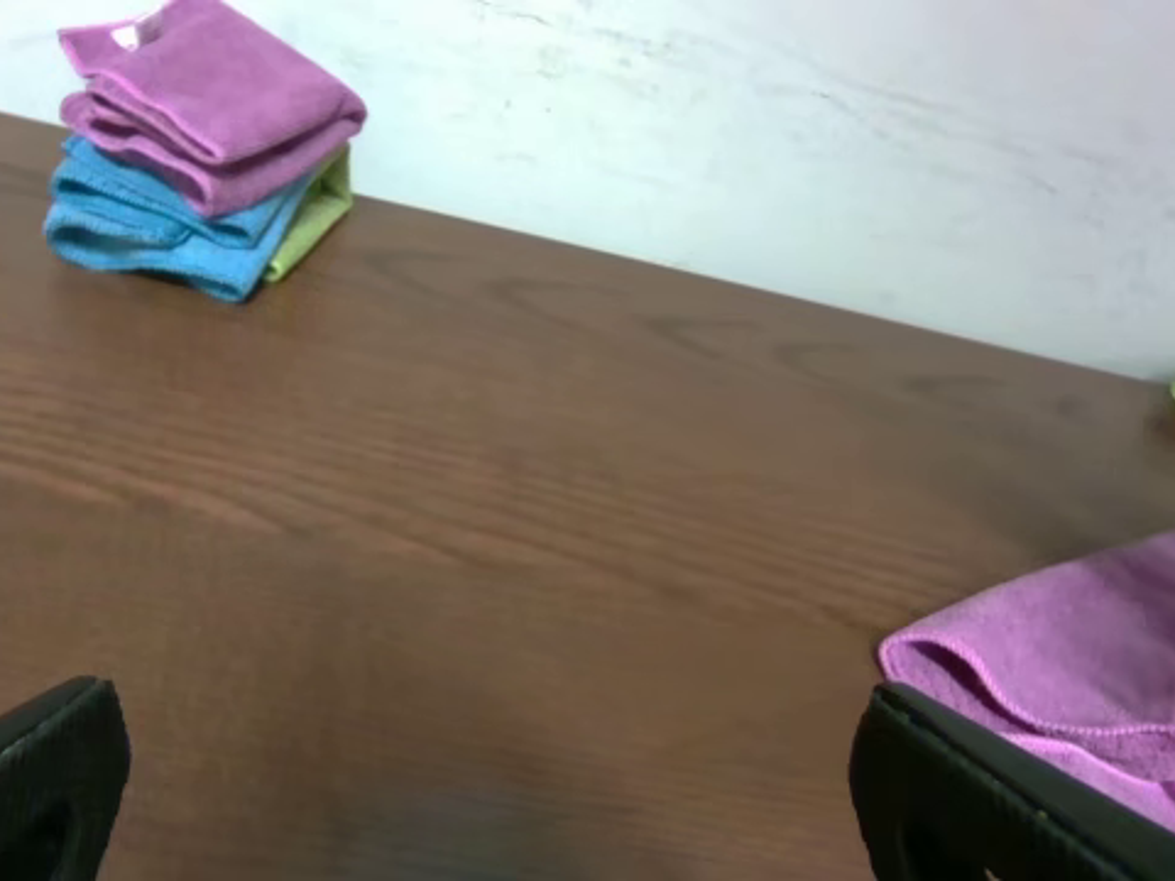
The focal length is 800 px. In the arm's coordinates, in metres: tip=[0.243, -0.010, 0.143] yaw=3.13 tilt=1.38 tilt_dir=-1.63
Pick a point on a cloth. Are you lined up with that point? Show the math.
Cloth: at (1095, 659)
Going straight down, the gripper lands: below the picture
Error right in the picture ~ 0.327 m
Error up in the picture ~ 0.174 m
Picture right, in the arm's axes = (cos(yaw), sin(yaw)) = (cos(3.13), sin(3.13)) = (-1.000, 0.012)
Picture up, in the arm's axes = (-sin(yaw), cos(yaw)) = (-0.012, -1.000)
Move = error right * picture right + error up * picture up = 0.327 * (-1.000, 0.012) + 0.174 * (-0.012, -1.000) = (-0.329, -0.170) m
New position = tip + move = (0.243, -0.010) + (-0.329, -0.170) = (-0.086, -0.180) m
Length of the move = sqrt((-0.329)**2 + (-0.170)**2) = 0.370 m
Lined up (within 0.02 m)? 0.370 >= 0.02, so no
